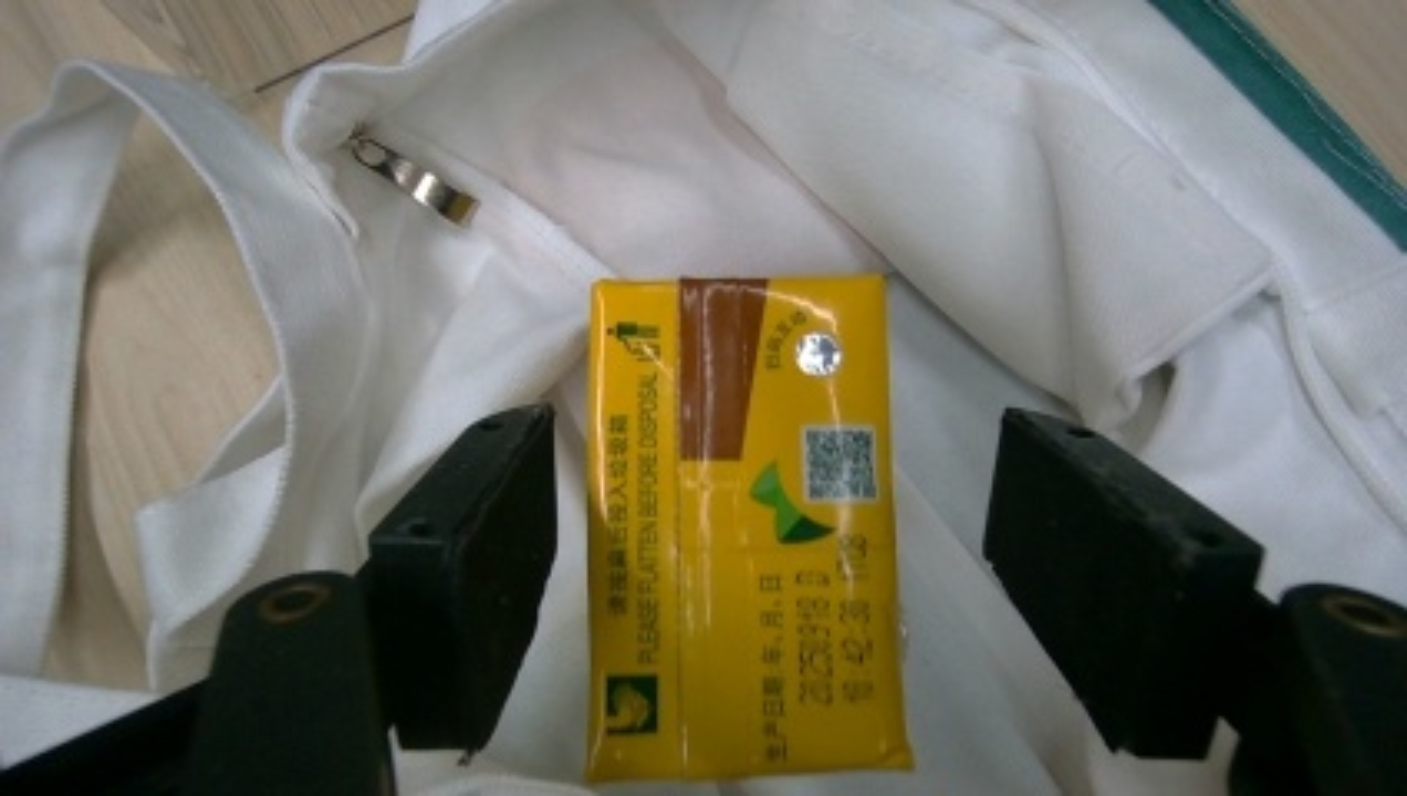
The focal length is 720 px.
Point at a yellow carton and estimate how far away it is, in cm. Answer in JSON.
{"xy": [744, 605], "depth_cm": 8.9}
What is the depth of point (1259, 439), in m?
0.163
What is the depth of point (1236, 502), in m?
0.161
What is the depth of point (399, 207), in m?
0.186
